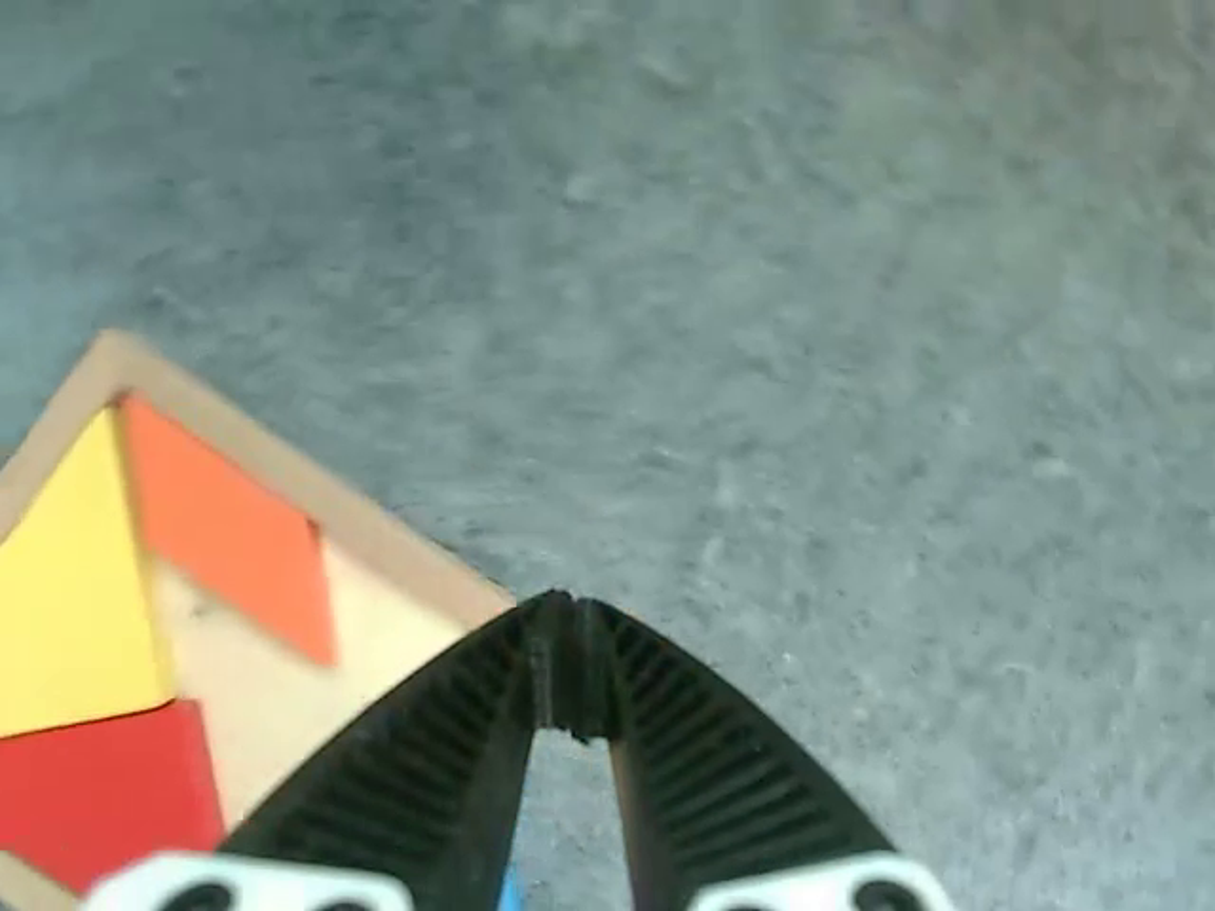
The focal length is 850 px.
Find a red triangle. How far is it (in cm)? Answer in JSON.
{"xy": [242, 541], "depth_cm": 19.6}
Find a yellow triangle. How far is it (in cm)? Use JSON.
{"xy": [82, 655], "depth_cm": 19.4}
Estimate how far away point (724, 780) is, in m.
0.090
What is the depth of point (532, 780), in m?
0.212
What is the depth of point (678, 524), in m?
0.213
